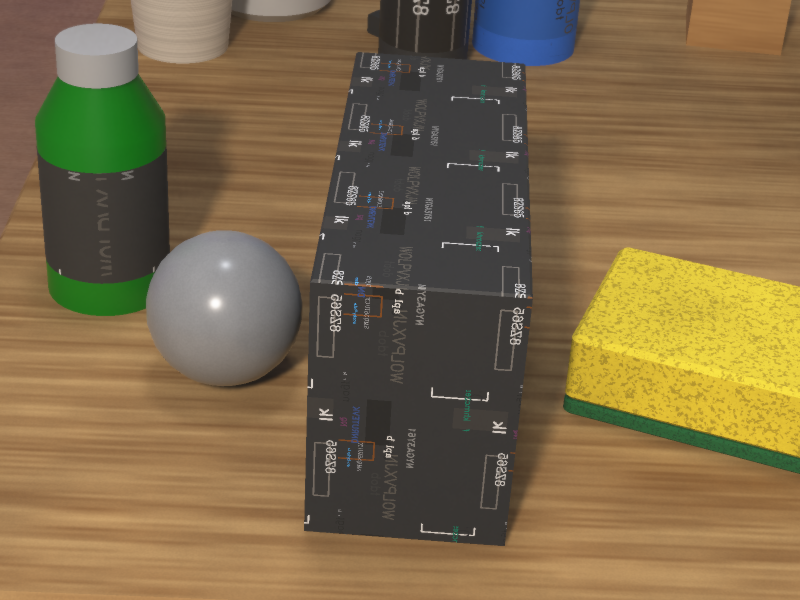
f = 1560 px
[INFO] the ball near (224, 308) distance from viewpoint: 539mm
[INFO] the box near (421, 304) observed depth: 459mm
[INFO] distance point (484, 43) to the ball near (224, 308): 355mm
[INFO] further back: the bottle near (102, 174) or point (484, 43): point (484, 43)
